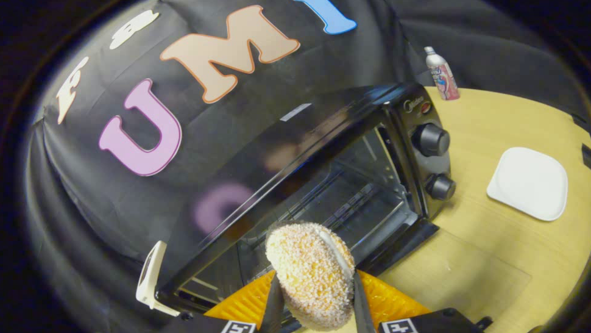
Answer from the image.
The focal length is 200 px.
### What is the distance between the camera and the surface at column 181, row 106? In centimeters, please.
49.3cm

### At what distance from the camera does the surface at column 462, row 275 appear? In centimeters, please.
13.6cm

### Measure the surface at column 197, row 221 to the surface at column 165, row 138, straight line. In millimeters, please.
475mm

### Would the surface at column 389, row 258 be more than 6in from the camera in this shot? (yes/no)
yes

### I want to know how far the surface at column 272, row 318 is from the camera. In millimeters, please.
66mm

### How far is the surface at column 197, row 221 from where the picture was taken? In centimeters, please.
17.9cm

